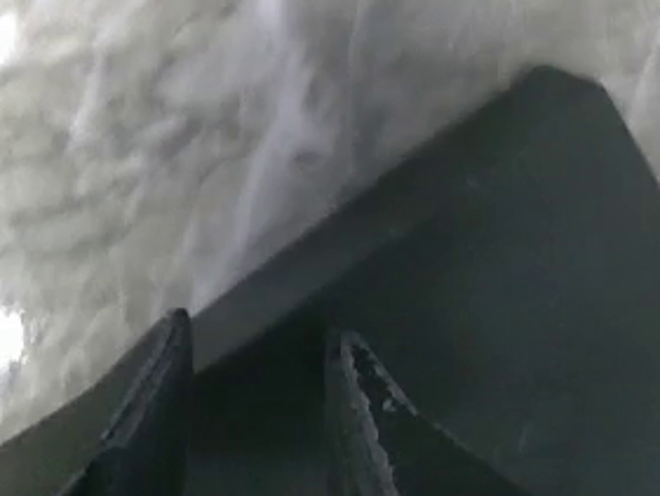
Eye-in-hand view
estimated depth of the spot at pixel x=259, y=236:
6.7 inches
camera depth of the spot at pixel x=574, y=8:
6.7 inches
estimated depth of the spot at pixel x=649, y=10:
6.8 inches
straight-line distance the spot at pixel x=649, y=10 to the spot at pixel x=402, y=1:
1.9 inches
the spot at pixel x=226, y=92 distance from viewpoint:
6.3 inches
